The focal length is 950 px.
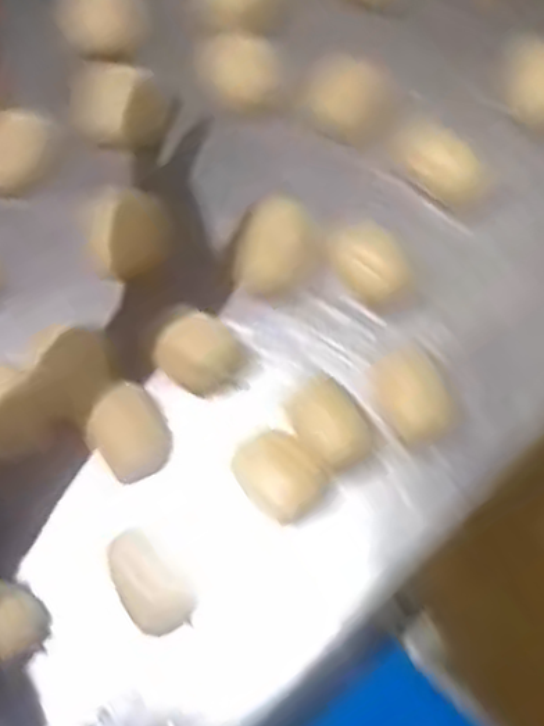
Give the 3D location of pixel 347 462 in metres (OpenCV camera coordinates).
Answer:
(0.047, 0.061, 0.591)

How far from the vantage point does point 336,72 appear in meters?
0.641

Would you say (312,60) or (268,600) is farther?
(312,60)

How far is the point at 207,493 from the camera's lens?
616 millimetres

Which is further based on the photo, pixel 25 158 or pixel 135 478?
pixel 25 158

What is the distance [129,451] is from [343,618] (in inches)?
6.62

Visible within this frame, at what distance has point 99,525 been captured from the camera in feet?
2.007

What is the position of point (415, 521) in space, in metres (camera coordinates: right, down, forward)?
(0.089, 0.097, 0.586)

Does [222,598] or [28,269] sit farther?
[28,269]

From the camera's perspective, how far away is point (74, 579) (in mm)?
603

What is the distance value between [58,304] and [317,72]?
9.21 inches

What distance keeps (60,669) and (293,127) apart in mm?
372

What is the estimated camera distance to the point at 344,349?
2.014 ft

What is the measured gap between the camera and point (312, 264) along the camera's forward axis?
0.624 m

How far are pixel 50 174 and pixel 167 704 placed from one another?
360 mm

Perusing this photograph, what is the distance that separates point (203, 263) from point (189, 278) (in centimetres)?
1.4

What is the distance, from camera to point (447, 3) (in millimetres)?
662

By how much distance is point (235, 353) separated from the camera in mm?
617

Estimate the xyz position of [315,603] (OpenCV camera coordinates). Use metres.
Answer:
(0.028, 0.146, 0.591)

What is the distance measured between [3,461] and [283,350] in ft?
0.611

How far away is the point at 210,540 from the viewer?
61.0 cm
